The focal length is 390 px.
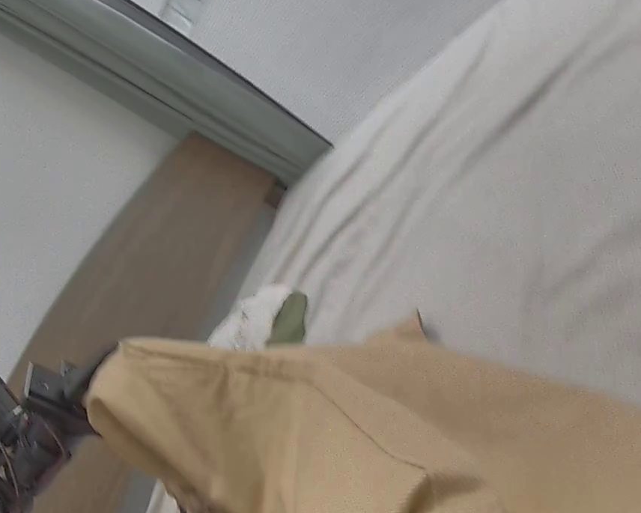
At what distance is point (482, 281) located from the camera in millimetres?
337

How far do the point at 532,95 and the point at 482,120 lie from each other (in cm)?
8.7

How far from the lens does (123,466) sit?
880mm

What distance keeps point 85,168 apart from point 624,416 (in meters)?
1.546

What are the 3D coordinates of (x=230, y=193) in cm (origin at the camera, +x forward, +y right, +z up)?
(148.0, -34.1, 23.9)

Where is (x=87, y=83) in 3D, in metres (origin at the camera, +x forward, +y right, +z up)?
(1.438, -0.949, 0.712)

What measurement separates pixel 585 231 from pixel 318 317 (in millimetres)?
444

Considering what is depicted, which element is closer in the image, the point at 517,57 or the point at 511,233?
the point at 511,233

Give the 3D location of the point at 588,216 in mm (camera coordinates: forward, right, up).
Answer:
(265, 211, 38)

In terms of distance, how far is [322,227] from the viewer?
892 millimetres

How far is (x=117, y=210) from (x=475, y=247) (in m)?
1.238

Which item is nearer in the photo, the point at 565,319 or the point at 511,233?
the point at 565,319

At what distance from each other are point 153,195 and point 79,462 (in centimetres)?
86.3

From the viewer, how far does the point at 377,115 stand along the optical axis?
1.184m

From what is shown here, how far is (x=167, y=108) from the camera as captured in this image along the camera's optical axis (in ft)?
4.791

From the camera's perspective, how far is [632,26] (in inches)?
13.50

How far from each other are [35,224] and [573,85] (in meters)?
1.378

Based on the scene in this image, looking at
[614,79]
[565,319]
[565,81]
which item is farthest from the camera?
[565,81]

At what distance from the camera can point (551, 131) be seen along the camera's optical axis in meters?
0.372

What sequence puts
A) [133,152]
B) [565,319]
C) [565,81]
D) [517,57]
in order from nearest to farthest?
[565,319], [565,81], [517,57], [133,152]

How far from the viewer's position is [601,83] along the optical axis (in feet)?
1.117

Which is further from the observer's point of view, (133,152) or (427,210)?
(133,152)

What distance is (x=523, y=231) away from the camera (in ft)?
1.063
